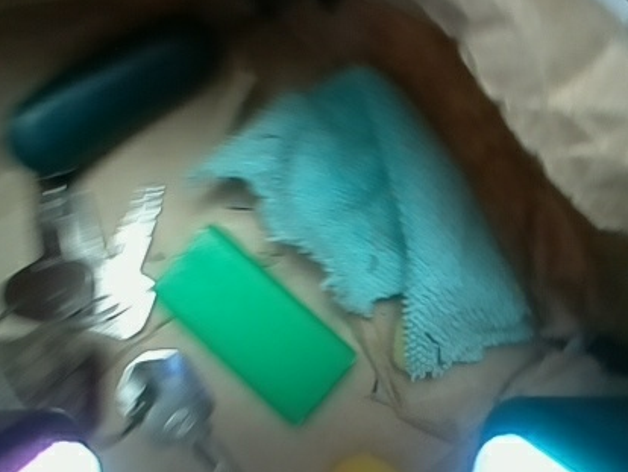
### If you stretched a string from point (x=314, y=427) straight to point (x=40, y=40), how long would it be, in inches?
I'd say 5.8 inches.

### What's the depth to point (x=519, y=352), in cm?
It's roughly 16.1 centimeters from the lens.

